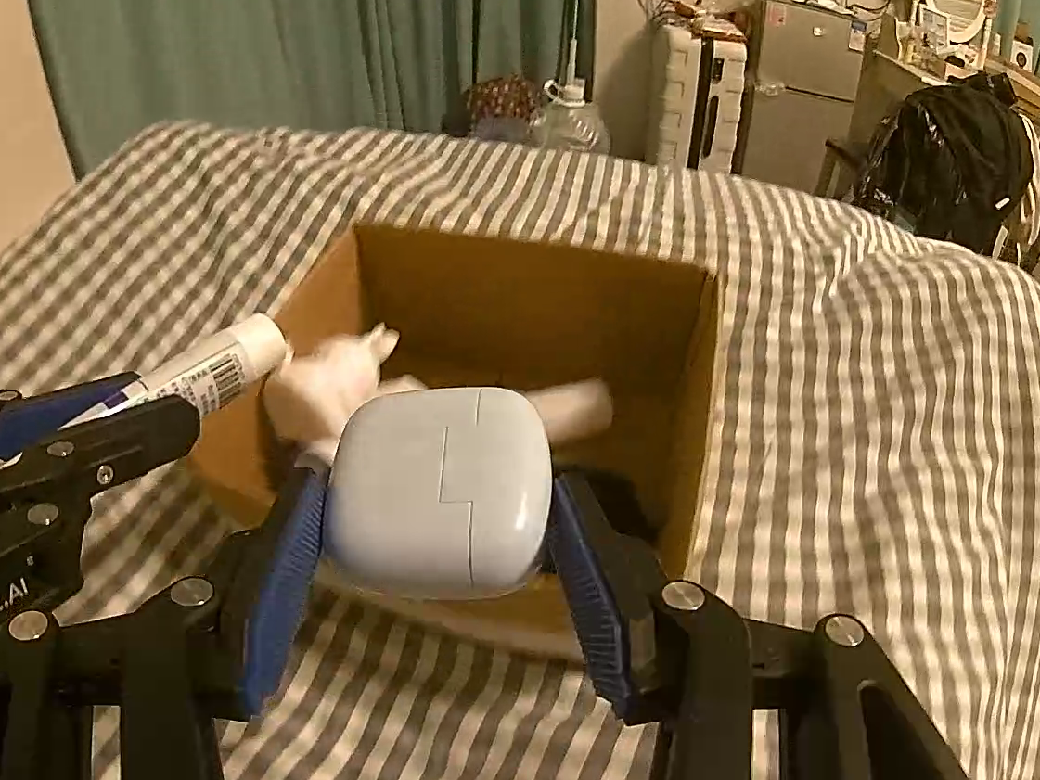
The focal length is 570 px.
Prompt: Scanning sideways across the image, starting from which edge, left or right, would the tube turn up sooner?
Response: left

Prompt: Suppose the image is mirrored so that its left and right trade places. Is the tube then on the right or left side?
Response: right

